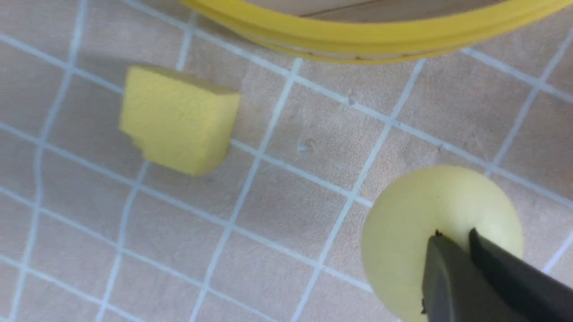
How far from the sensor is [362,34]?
10.8cm

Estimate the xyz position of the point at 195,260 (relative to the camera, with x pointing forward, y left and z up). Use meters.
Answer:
(0.210, 0.051, -0.047)

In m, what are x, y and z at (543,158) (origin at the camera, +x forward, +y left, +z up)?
(0.168, -0.102, 0.004)

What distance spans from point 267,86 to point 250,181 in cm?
4.6

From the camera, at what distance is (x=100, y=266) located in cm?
22.2

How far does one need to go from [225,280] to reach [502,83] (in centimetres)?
15.7

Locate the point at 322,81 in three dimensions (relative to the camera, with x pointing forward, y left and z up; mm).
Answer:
(175, -12, 37)

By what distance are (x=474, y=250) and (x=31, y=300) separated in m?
0.246

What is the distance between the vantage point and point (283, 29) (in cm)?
11.0

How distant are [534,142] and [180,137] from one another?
142 mm

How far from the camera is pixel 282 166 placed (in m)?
0.189

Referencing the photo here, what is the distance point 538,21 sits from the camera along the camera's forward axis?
0.153m

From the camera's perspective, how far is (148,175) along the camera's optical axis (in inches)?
7.95

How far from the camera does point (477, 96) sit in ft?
0.543

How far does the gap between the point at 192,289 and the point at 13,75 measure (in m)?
0.139

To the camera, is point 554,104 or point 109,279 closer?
point 554,104

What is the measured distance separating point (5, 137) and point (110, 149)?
5.9cm

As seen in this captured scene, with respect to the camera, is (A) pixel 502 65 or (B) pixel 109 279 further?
(B) pixel 109 279

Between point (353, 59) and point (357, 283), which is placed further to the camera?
point (357, 283)

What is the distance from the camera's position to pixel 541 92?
16.1cm

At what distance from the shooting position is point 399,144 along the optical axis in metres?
0.177
